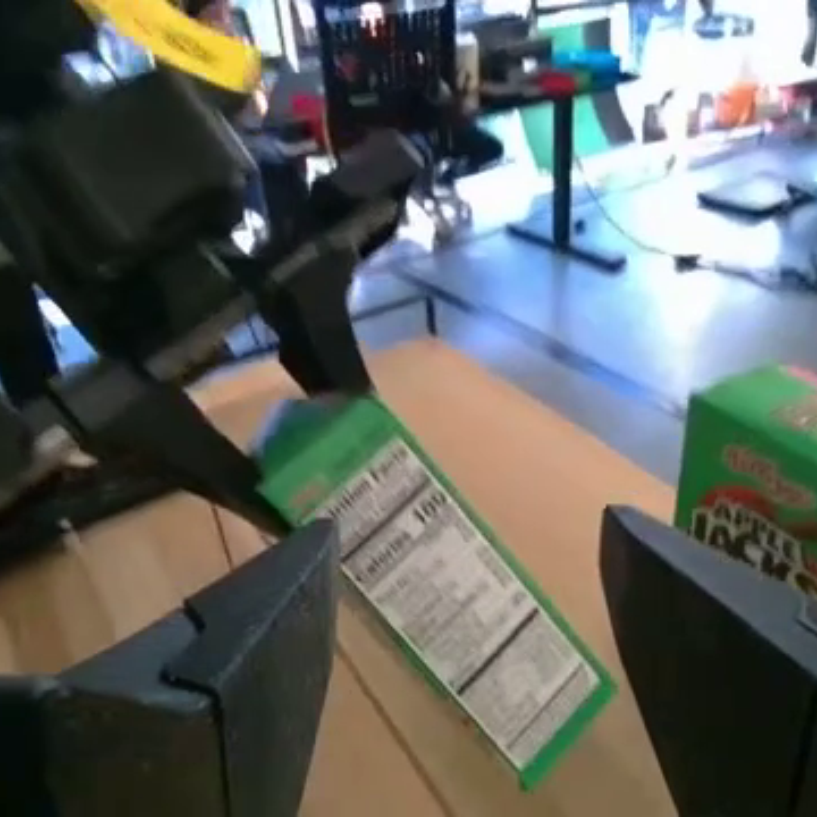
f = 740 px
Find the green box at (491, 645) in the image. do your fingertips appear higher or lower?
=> higher
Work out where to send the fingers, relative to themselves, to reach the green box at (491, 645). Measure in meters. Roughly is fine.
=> 0.01 m to the right / 0.08 m down / 0.08 m forward
